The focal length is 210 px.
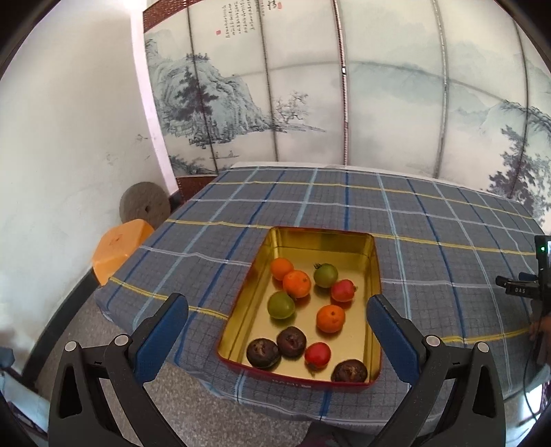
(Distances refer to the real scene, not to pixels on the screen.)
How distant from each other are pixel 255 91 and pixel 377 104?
722 millimetres

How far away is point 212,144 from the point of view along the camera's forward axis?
4.570ft

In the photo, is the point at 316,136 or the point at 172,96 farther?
the point at 172,96

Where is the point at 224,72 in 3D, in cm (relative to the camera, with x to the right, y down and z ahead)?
(-32.4, -100.6, 102.1)

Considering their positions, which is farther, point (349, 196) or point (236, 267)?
point (349, 196)

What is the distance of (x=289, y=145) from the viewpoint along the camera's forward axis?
1189 mm

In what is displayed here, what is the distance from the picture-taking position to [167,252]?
413 mm

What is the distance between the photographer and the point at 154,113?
1.320 metres

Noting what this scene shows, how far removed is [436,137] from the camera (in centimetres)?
71.4

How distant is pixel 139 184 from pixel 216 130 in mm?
737

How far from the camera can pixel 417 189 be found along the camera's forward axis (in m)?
0.524

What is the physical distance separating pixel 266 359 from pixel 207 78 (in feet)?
4.941

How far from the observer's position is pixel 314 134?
1032 mm

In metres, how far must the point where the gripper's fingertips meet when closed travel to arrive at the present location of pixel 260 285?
0.202

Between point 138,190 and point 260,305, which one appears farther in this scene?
point 138,190

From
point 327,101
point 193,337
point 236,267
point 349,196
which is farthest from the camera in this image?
point 327,101

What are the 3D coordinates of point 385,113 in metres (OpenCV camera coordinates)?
(0.501, -0.543, 0.762)

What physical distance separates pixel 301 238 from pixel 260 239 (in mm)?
91

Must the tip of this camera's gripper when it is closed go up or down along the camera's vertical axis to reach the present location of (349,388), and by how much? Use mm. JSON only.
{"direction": "down", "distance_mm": 120}

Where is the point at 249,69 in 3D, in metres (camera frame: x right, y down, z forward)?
(-0.160, -0.973, 0.987)

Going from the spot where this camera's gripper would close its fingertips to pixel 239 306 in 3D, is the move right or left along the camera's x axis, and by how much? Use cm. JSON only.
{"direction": "left", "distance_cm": 4.7}

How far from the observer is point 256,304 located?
0.979 feet

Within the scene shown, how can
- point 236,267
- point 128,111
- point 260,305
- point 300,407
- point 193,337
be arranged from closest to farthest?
point 300,407 → point 193,337 → point 260,305 → point 236,267 → point 128,111

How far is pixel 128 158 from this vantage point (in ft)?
4.269

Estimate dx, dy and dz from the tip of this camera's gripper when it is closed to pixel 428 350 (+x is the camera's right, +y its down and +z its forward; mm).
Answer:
(57, 9, -77)

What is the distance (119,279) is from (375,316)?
471 millimetres

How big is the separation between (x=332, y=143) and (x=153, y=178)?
1.476 meters
